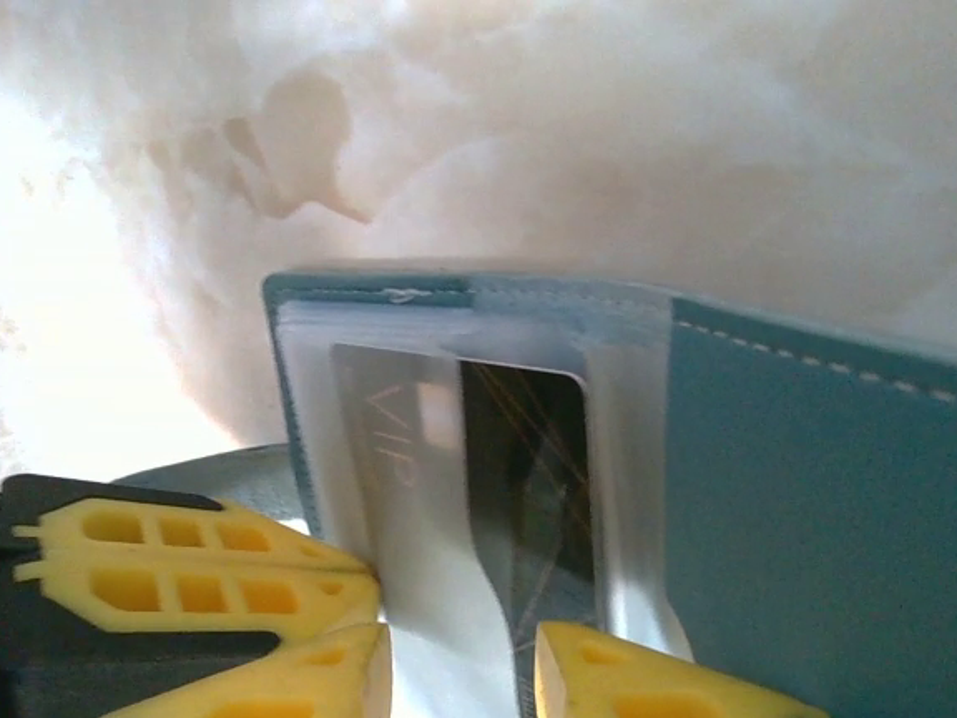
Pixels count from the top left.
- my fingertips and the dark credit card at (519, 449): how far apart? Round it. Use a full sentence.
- Distance from the claw tips to the dark credit card at (519, 449) is estimated at 3 cm.
